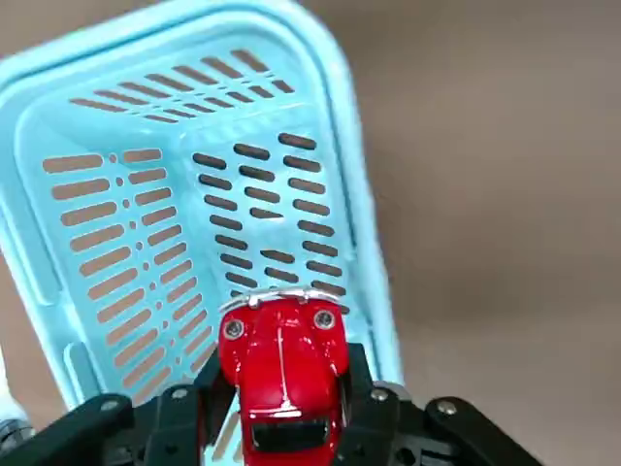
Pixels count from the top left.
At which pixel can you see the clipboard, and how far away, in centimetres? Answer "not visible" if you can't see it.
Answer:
not visible
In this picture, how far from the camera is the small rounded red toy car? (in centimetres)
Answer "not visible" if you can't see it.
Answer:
11.9 cm
